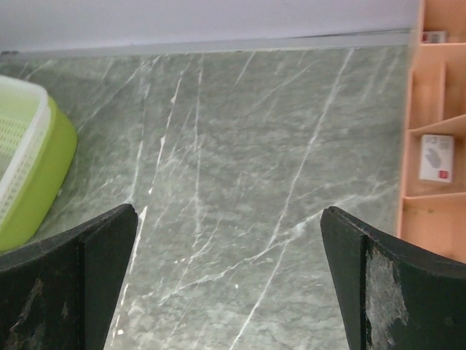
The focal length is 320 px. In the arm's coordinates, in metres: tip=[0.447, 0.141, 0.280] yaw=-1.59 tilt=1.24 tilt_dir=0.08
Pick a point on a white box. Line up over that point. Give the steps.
White box: at (435, 169)
Spot straight below the gripper: (298, 260)
Gap right in the picture ≈ 0.158 m
Gap up in the picture ≈ 0.087 m
Picture right, in the arm's axes = (cos(yaw), sin(yaw)) = (cos(-1.59), sin(-1.59)) = (-0.019, -1.000)
Picture up, in the arm's axes = (-sin(yaw), cos(yaw)) = (1.000, -0.019)
Move = gap right · picture right + gap up · picture up = 0.158 · (-0.019, -1.000) + 0.087 · (1.000, -0.019) = (0.084, -0.160) m
Goal = tip + move = (0.447, 0.141) + (0.084, -0.160) = (0.531, -0.019) m
Distance to move = √(0.084² + (-0.160)²) = 0.181 m
Lined up already (within 0.02 m)? 0.181 ≥ 0.02, so no
